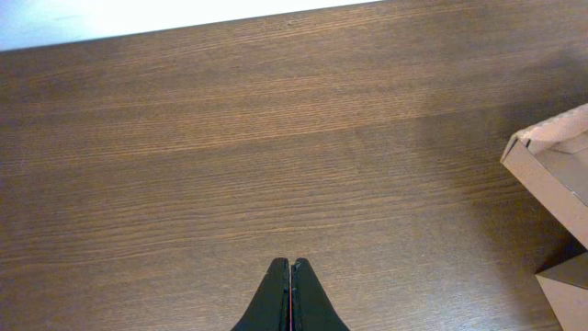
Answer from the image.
**Question:** What depth would a depth sensor at the camera report for pixel [41, 155]? A rough figure will do. Don't use digits.
**Answer:** Thirty-three centimetres.

**Question:** What depth would a depth sensor at the camera report for pixel [372, 289]? A rough figure will do. Don't use digits.
**Answer:** Thirty-one centimetres.

**Question:** What depth would a depth sensor at the camera report for pixel [299, 206]? A rough figure will do. Don't use digits.
**Answer:** Thirty-two centimetres.

**Question:** What depth would a depth sensor at the camera report for pixel [282, 256]? A rough figure will do. Don't use digits.
**Answer:** Thirty-one centimetres.

